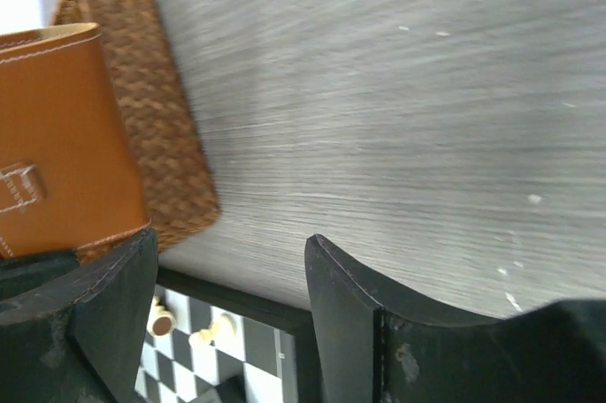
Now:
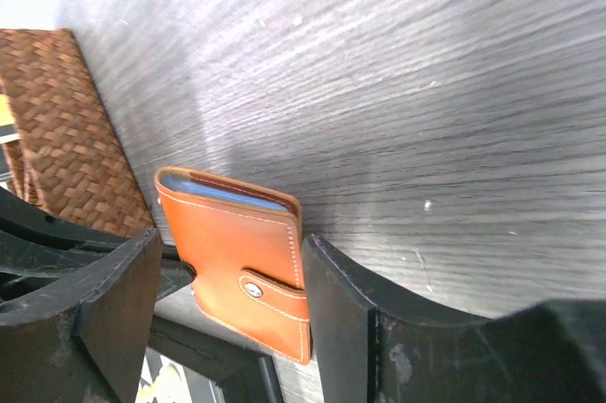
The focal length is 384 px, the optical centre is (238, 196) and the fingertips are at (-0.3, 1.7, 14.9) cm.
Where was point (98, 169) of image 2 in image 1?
[170, 127]
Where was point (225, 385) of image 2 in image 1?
[294, 334]
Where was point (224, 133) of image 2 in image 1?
[330, 115]
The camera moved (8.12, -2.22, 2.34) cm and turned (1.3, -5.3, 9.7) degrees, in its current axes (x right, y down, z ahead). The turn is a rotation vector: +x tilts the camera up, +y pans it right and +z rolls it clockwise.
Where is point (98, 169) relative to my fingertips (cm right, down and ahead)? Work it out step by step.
In image 1: (170, 127)
Lens distortion: small
With the camera's turn undone = (170, 127) rotated by (-1.3, 5.3, -9.7) degrees = (196, 146)
Shift in x = 196 − 98 = 98 px
Pixels from centre = 196 − 238 = -42 px
Depth = (focal length × move right − pixels from centre × move ahead) ÷ shift = (384 × 8.12 − (-42) × 2.34) ÷ 98 = (3118.08 − (-98.28)) ÷ 98 = 3216.36 ÷ 98 = 32.8 cm
Right of the camera = (x − centre x) × depth ÷ focal length = (98 − 238) × 32.8 ÷ 384 = -12.0 cm
Down from the camera = (y − centre y) × depth ÷ focal length = (169 − 196) × 32.8 ÷ 384 = -2.3 cm
Offset = (right, down, depth) − fingertips = (-12.0, -2.3, 32.8) − (-0.3, 1.7, 14.9) = (-11.7, -4.0, 17.9) cm
Between the fingers? no
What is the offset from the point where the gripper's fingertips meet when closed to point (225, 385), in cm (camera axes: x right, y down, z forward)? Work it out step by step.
In image 1: (294, 334)
Lens distortion: small
With the camera's turn undone = (294, 334) rotated by (-1.3, 5.3, -9.7) degrees = (355, 332)
Shift in x = 355 − 225 = 130 px
Pixels from centre = 355 − 238 = 117 px
Depth = (focal length × move right − pixels from centre × move ahead) ÷ shift = (384 × 8.12 − 117 × 2.34) ÷ 130 = (3118.08 − 273.78) ÷ 130 = 2844.3 ÷ 130 = 21.9 cm
Right of the camera = (x − centre x) × depth ÷ focal length = (225 − 238) × 21.9 ÷ 384 = -0.7 cm
Down from the camera = (y − centre y) × depth ÷ focal length = (385 − 196) × 21.9 ÷ 384 = 10.8 cm
Offset = (right, down, depth) − fingertips = (-0.7, 10.8, 21.9) − (-0.3, 1.7, 14.9) = (-0.4, 9.1, 7.0) cm
Between the fingers? no
